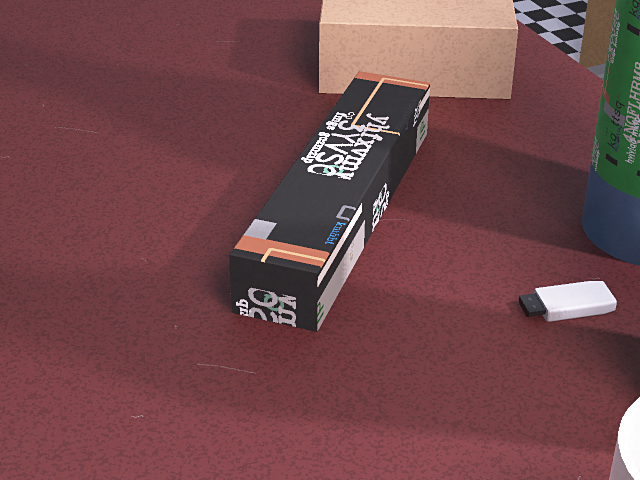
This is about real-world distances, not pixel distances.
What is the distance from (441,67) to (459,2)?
0.155 feet

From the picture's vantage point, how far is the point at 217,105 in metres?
0.784

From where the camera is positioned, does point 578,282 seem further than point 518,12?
No

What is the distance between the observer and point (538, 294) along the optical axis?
24.05 inches

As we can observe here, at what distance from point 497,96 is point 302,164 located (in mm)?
191

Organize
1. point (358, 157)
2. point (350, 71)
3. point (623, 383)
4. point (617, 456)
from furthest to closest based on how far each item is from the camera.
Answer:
point (350, 71) > point (358, 157) > point (623, 383) > point (617, 456)

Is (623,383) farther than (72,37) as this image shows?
No

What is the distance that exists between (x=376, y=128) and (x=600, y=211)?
0.131m

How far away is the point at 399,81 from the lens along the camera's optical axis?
73.4 centimetres

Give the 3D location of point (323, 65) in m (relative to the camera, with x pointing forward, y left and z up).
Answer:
(0.785, -0.002, 0.111)

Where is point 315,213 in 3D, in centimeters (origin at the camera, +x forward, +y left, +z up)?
(61.6, 0.2, 1.3)

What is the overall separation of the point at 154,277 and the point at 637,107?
0.838ft

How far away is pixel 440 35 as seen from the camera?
77.0cm

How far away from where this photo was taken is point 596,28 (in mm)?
2542

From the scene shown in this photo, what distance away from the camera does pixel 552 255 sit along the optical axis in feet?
2.136

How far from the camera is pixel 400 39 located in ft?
2.534

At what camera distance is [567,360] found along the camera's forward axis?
58.1cm
